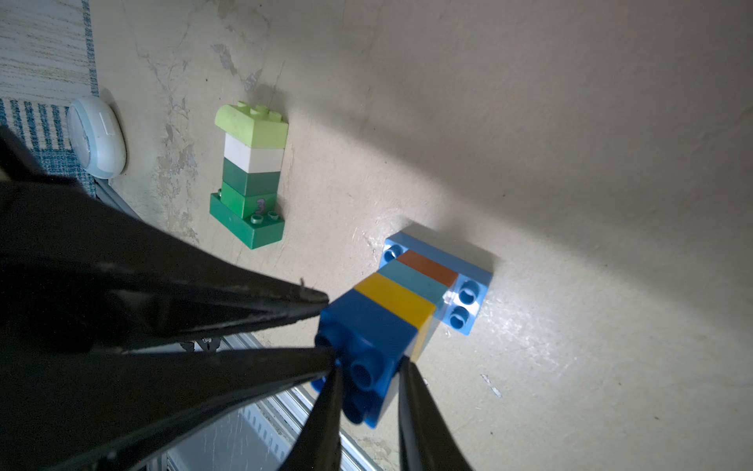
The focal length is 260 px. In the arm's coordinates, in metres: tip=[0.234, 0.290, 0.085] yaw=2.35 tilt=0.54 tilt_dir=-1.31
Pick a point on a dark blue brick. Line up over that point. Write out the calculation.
Dark blue brick: pixel (367, 326)
Where the gripper would land: (374, 384)
Gap right in the picture ≈ -0.003 m
Gap up in the picture ≈ 0.020 m
Picture right, in the arm's axes = (cos(yaw), sin(yaw)) = (cos(2.35), sin(2.35)) = (-0.703, 0.711)
Picture up, in the arm's axes = (-sin(yaw), cos(yaw)) = (-0.711, -0.703)
Move = gap right × picture right + gap up × picture up = -0.003 × (-0.703, 0.711) + 0.020 × (-0.711, -0.703) = (-0.012, -0.016) m
Target = tip + move = (0.234, 0.290) + (-0.012, -0.016) = (0.222, 0.274) m
Length of the move = √((-0.012)² + (-0.016)²) = 0.02000 m
Already lined up (within 0.02 m)? 0.02000 ≥ 0.02, so no
